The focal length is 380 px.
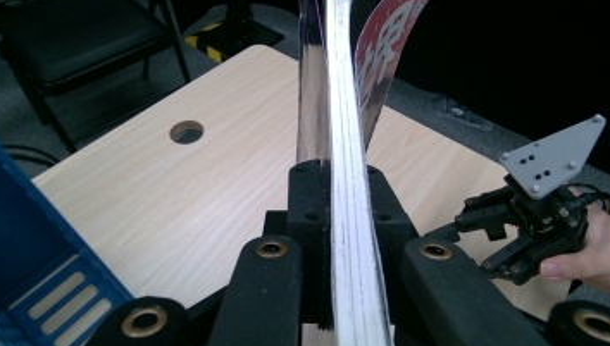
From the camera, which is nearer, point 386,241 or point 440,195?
point 386,241

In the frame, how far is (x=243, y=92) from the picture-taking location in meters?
0.614

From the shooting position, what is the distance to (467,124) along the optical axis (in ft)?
4.740

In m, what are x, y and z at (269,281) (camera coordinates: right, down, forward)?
(-0.006, 0.019, 0.065)

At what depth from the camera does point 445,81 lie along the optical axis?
135.8 cm

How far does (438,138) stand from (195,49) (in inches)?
59.83

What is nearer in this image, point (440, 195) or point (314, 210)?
point (314, 210)

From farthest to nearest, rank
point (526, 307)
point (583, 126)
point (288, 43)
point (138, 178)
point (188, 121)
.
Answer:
point (288, 43) > point (188, 121) > point (138, 178) > point (526, 307) > point (583, 126)

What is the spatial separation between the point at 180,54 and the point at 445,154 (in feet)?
3.228

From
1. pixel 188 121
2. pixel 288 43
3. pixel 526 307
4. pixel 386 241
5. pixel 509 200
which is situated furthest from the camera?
pixel 288 43

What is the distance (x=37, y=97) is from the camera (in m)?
1.015

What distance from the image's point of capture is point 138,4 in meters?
1.177

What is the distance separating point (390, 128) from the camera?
1.902ft

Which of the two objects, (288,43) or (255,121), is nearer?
(255,121)

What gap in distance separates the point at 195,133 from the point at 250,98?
108mm

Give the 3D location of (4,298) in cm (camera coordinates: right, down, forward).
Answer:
(-30.7, 12.8, 37.5)

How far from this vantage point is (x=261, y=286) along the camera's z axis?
64mm

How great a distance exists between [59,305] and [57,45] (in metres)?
0.908

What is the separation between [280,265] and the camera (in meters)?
0.069

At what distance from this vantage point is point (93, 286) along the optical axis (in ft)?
1.300

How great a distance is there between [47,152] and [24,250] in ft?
3.975

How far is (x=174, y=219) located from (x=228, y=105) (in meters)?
0.216

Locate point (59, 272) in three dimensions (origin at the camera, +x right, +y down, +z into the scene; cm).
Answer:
(-26.9, 10.9, 40.4)
